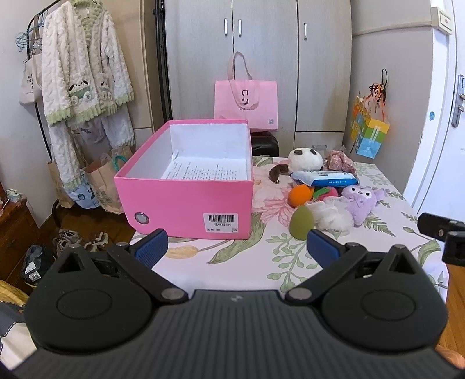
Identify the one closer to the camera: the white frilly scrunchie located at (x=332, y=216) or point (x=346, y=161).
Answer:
the white frilly scrunchie located at (x=332, y=216)
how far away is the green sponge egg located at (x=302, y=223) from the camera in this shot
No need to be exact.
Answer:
0.32 meters
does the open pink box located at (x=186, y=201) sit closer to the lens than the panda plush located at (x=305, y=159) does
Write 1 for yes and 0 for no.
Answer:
1
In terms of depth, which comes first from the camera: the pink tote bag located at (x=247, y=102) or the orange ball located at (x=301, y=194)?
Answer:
the orange ball
